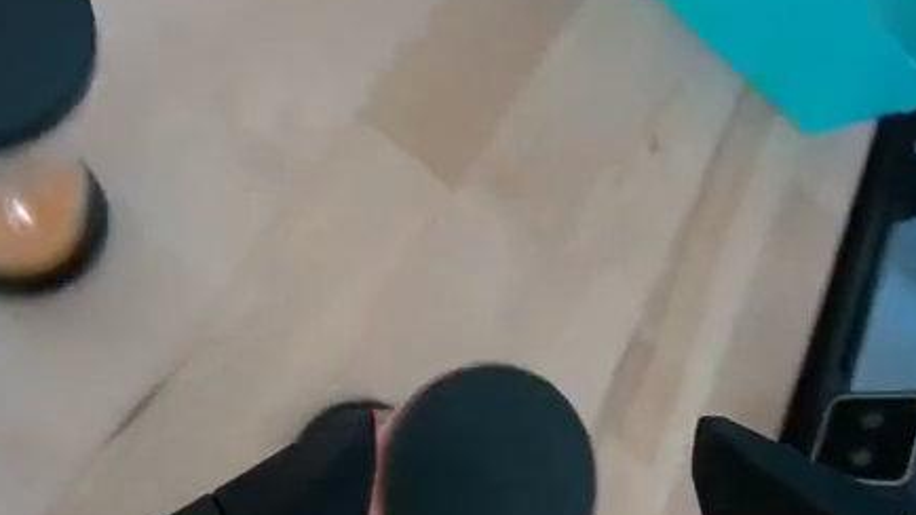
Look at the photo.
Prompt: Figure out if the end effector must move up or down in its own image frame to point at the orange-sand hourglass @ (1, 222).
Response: up

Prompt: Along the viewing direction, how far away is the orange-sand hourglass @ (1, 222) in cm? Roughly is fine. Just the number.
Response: 17

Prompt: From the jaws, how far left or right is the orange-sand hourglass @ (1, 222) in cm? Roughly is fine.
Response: left by 12

